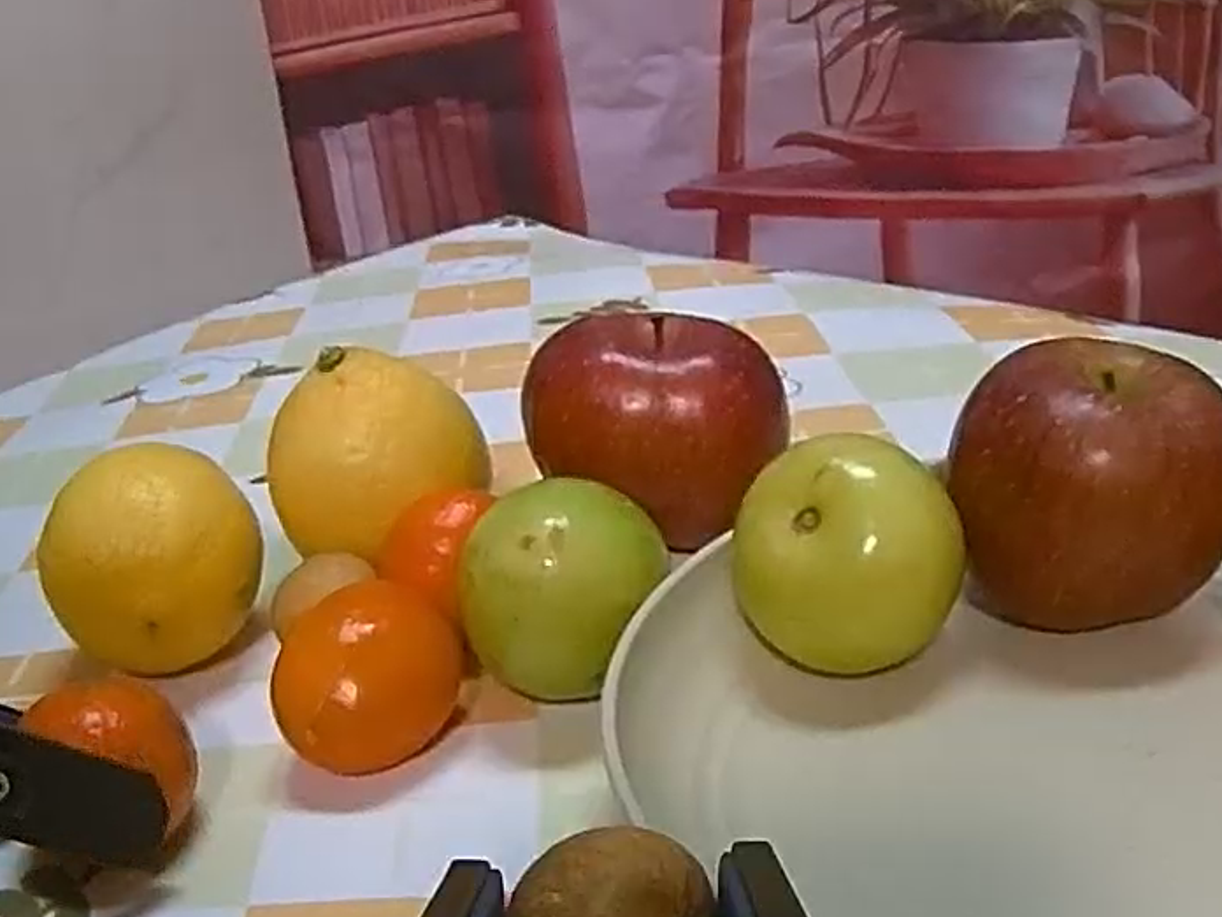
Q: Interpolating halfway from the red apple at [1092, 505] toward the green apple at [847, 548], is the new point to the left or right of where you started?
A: Left
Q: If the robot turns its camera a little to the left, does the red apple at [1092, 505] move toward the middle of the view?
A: No
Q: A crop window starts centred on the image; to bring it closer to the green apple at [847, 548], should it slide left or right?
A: Right
